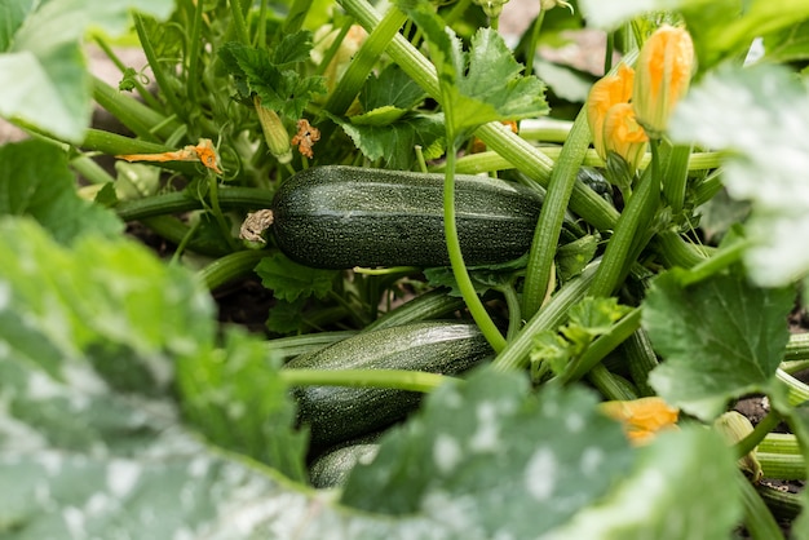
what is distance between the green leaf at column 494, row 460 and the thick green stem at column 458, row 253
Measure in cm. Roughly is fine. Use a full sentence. Measured in 3D, the distance from the green leaf at column 494, row 460 to the thick green stem at column 458, row 253 is 29 cm.
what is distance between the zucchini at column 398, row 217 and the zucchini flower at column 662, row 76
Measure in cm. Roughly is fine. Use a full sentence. Measured in 3D, the distance from the zucchini at column 398, row 217 to the zucchini flower at column 662, row 76 is 31 cm.
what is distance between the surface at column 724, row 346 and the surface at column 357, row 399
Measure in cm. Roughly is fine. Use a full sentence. Measured in 3D, the distance from the surface at column 724, row 346 to the surface at column 357, row 399 is 35 cm.
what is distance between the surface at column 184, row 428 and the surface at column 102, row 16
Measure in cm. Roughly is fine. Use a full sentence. Measured in 3D, the distance from the surface at column 184, row 428 to the surface at column 102, row 16 is 26 cm.
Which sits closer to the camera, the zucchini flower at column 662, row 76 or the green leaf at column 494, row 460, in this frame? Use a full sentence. From the camera's viewpoint, the closer of the zucchini flower at column 662, row 76 and the green leaf at column 494, row 460 is the green leaf.
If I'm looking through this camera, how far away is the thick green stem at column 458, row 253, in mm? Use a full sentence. The z-distance from the camera to the thick green stem at column 458, row 253 is 1052 mm.
